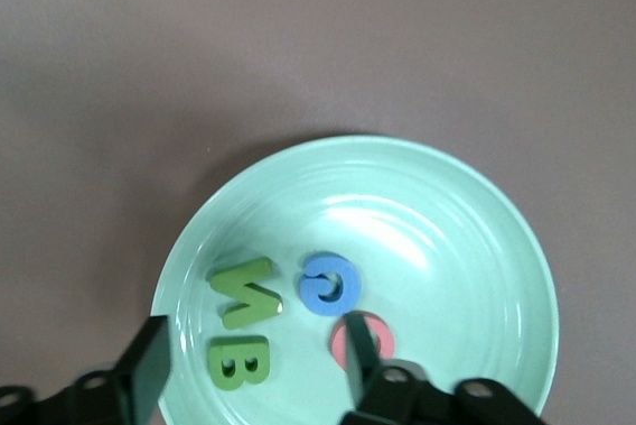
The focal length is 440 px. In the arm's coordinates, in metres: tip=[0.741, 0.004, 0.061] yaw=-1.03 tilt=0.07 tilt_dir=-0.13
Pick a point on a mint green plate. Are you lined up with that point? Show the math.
Mint green plate: pixel (447, 257)
Going straight down, the gripper lands at: (257, 288)
Error right in the image ~ 0.096 m
Error up in the image ~ 0.014 m
Image right, in the arm's axes = (cos(yaw), sin(yaw)) = (cos(-1.03), sin(-1.03)) = (0.515, -0.857)
Image up, in the arm's axes = (-sin(yaw), cos(yaw)) = (0.857, 0.515)
Move = error right * image right + error up * image up = 0.096 * (0.515, -0.857) + 0.014 * (0.857, 0.515) = (0.061, -0.075) m
Goal = tip + move = (0.741, 0.004) + (0.061, -0.075) = (0.802, -0.071) m
Length of the move = sqrt(0.061**2 + (-0.075)**2) = 0.097 m
Lined up (within 0.02 m)? 0.097 >= 0.02, so no
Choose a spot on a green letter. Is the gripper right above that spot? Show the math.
Green letter: pixel (261, 304)
Going straight down, the gripper lands at: (257, 288)
Error right in the image ~ 0.002 m
Error up in the image ~ -0.008 m
Image right, in the arm's axes = (cos(yaw), sin(yaw)) = (cos(-1.03), sin(-1.03)) = (0.515, -0.857)
Image up, in the arm's axes = (-sin(yaw), cos(yaw)) = (0.857, 0.515)
Move = error right * image right + error up * image up = 0.002 * (0.515, -0.857) + (-0.008) * (0.857, 0.515) = (-0.006, -0.006) m
Goal = tip + move = (0.741, 0.004) + (-0.006, -0.006) = (0.735, -0.002) m
Length of the move = sqrt((-0.006)**2 + (-0.006)**2) = 0.008 m
Lined up (within 0.02 m)? 0.008 < 0.02, so yes
